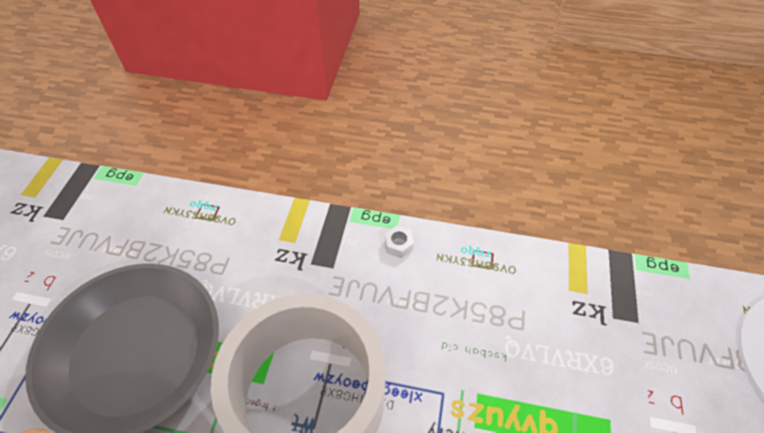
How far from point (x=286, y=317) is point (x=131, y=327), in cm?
11.4
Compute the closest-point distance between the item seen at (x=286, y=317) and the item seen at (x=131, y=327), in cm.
1.3
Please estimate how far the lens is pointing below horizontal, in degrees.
55
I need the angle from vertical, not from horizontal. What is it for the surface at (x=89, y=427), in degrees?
44
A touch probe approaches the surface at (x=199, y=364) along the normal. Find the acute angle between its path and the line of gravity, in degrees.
46
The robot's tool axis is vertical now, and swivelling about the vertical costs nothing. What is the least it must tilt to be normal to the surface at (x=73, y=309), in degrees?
47
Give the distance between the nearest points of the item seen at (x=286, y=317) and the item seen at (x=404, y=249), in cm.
6.7
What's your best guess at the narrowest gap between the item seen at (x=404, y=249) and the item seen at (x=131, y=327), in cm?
12.2
